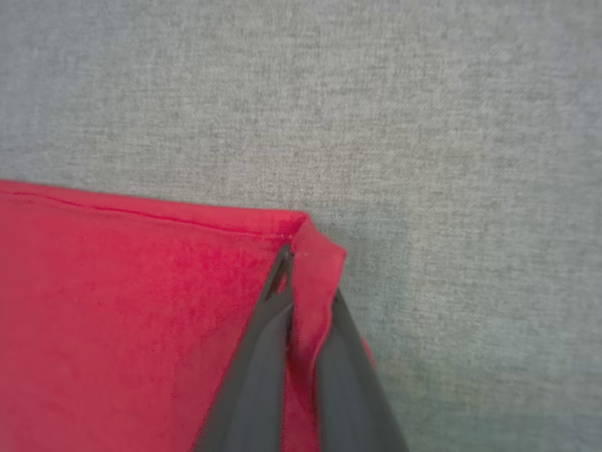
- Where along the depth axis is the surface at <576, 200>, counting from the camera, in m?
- Approx. 0.089 m.
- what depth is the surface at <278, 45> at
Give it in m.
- Approx. 0.102 m.
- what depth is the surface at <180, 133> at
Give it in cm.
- Approx. 10.6 cm.
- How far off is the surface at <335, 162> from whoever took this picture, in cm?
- Approx. 9.8 cm.
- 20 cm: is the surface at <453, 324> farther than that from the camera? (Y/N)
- N.
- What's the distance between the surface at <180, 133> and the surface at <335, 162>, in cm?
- Approx. 5.5 cm.
